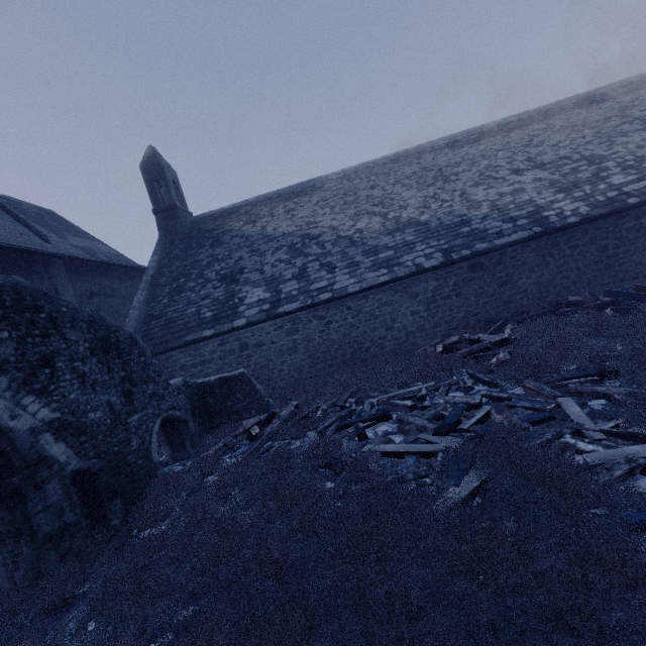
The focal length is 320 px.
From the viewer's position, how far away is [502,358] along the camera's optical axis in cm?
708

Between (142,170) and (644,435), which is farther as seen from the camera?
(142,170)

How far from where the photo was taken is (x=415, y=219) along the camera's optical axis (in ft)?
41.3

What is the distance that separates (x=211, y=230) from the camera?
51.6 ft

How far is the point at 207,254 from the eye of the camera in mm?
14359

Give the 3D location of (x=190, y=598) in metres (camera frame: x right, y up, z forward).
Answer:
(-1.53, -3.17, 3.72)

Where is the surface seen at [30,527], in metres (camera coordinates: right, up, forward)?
(-3.79, -2.65, 4.19)

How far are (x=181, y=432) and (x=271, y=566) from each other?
17.4ft

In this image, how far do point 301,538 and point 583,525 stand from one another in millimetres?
2765

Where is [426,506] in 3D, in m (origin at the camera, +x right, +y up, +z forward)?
(1.10, -1.94, 3.43)

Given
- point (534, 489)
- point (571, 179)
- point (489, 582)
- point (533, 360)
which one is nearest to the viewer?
point (489, 582)

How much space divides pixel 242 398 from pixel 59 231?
13.2m

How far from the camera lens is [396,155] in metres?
16.8

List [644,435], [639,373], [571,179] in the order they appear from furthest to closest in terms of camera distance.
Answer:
[571,179]
[639,373]
[644,435]

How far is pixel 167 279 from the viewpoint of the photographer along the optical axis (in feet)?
45.3

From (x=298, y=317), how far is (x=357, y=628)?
9.11m

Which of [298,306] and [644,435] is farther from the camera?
[298,306]

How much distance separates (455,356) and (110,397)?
309 inches

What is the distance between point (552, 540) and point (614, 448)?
178 cm

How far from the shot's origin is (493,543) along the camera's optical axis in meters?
2.72

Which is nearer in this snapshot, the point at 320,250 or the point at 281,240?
the point at 320,250

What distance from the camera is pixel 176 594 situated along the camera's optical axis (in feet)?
11.6

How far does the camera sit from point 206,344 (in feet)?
36.7
